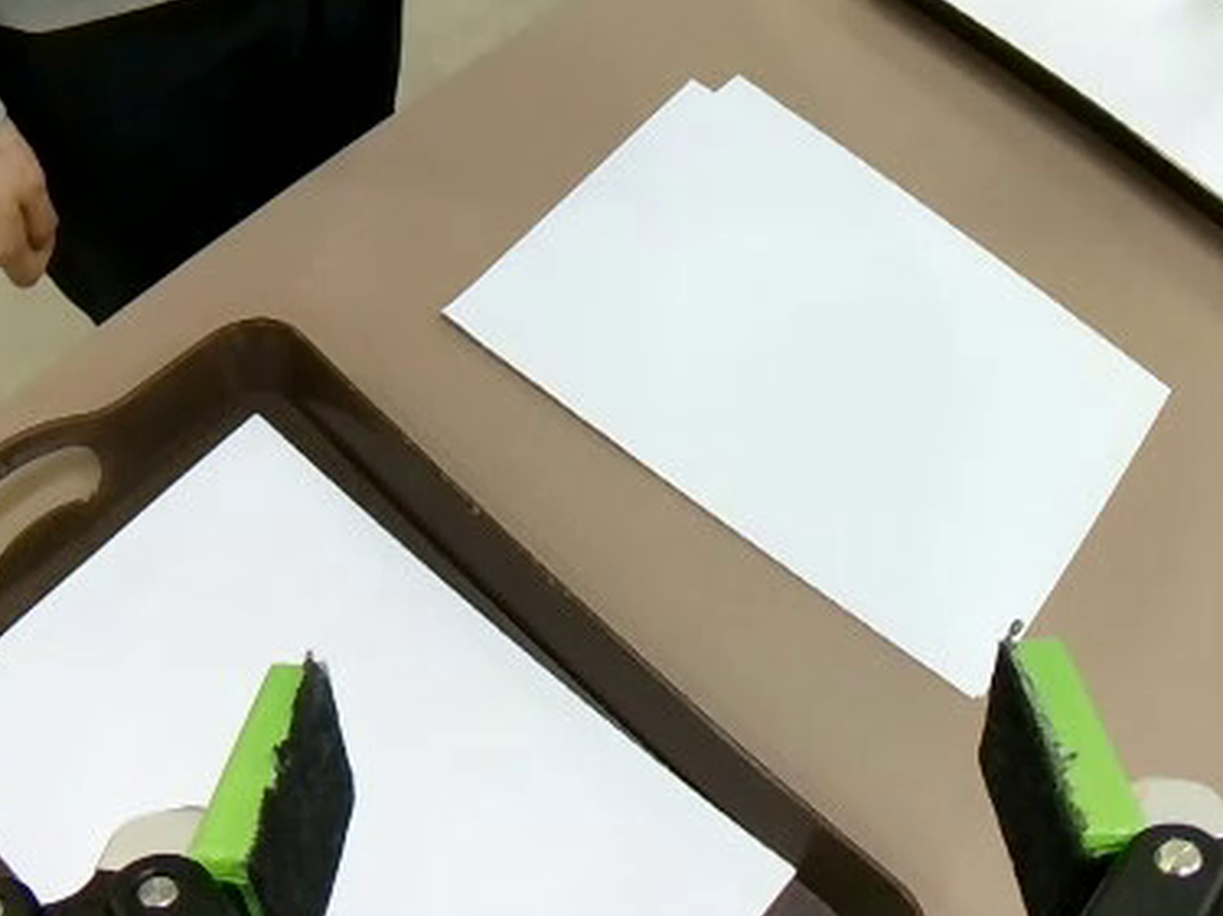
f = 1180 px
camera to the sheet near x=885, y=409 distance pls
55.1 centimetres.
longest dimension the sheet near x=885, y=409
30.3 centimetres.
